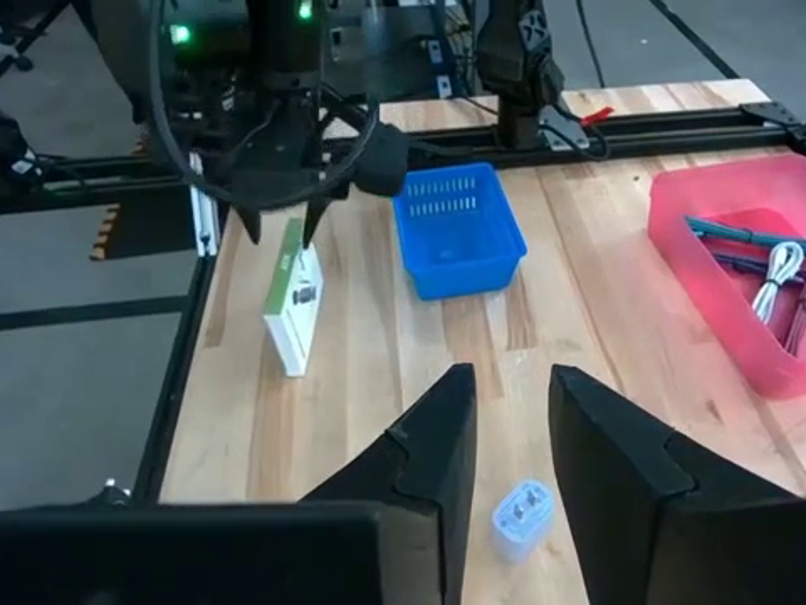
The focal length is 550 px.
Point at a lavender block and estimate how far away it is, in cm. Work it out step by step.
Pixel: (521, 515)
Opposite edges: (498, 545), (549, 489)
Span in pixels = sqrt((549 - 498)**2 + (545 - 489)**2) = 76 px
Physical span ~ 4.9 cm
Distance = focal length * physical span / span in pixels = 550 * 4.9 / 76 = 35.5 cm
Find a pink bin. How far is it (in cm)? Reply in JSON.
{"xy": [801, 288], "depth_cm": 53.7}
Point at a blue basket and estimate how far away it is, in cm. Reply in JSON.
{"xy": [460, 227], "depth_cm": 61.6}
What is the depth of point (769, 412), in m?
0.45
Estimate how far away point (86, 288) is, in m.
1.70
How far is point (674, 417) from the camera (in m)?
0.45
